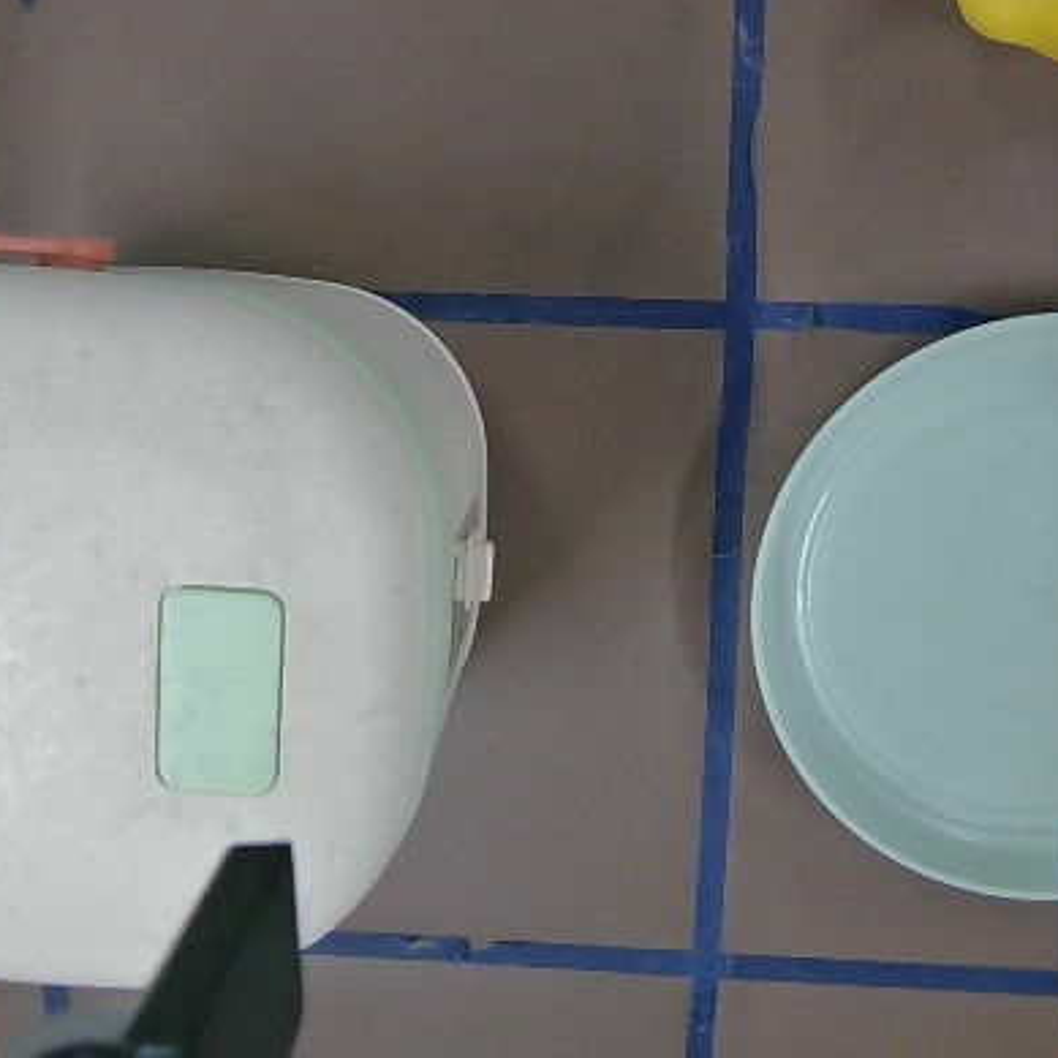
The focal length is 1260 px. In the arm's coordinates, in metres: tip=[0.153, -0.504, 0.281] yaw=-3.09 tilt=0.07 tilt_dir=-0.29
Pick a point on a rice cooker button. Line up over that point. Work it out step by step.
Rice cooker button: pixel (221, 692)
Where the gripper would land: (668, 511)
Gap right in the image ≈ -0.096 m
Gap up in the image ≈ -0.008 m
Image right, in the arm's axes = (cos(yaw), sin(yaw)) = (cos(-3.09), sin(-3.09)) = (-0.999, -0.052)
Image up, in the arm's axes = (-sin(yaw), cos(yaw)) = (0.052, -0.999)
Move = gap right × image right + gap up × image up = -0.096 × (-0.999, -0.052) + (-0.008) × (0.052, -0.999) = (0.095, 0.013) m
Goal = tip + move = (0.153, -0.504) + (0.095, 0.013) = (0.248, -0.491) m
Length of the move = √(0.095² + 0.013²) = 0.096 m
Lined up to begin with (within 0.02 m)? 0.096 ≥ 0.02, so no
